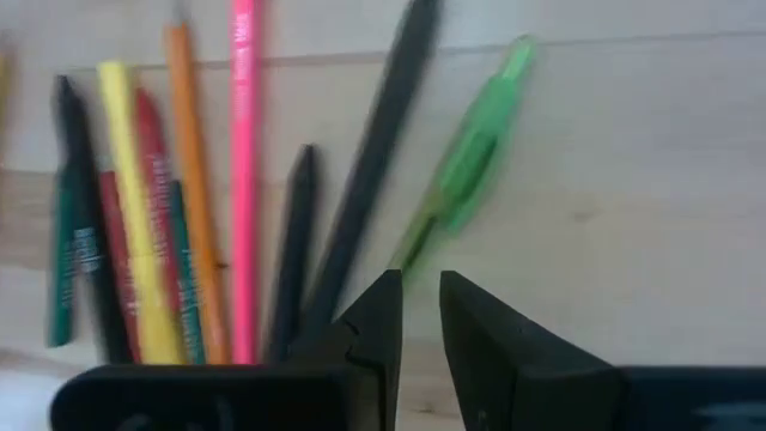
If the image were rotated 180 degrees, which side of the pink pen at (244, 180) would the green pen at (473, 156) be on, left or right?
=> left
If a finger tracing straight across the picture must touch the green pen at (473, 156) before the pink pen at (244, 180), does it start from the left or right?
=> right
